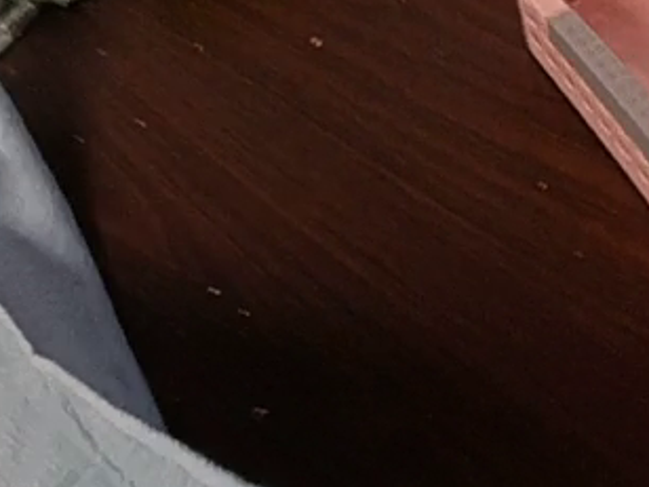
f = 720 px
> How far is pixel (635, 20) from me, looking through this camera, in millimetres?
Roughly 325 mm from the viewpoint.
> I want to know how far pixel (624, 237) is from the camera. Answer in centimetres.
Its depth is about 28.5 cm.
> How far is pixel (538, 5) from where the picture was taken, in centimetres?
Roughly 25.0 cm from the viewpoint.
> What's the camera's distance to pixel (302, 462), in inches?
Depth: 11.5 in.
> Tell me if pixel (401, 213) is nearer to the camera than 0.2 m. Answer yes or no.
no
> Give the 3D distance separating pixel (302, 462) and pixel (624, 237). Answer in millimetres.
They're about 168 mm apart.
